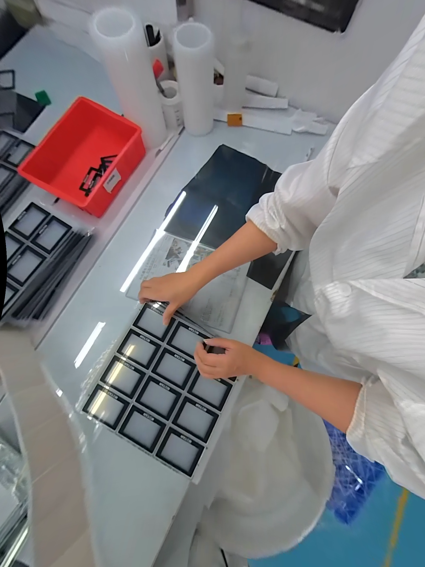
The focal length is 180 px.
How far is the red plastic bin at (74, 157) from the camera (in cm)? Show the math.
Endpoints: (115, 113), (56, 197)
Real size: about 30.2 cm
Size in the image = sqrt((115 - 56)^2 + (197 - 113)^2) = 103 px
Distance from the camera = focal length * real size / size in the image = 180 * 30.2 / 103 = 52.8 cm
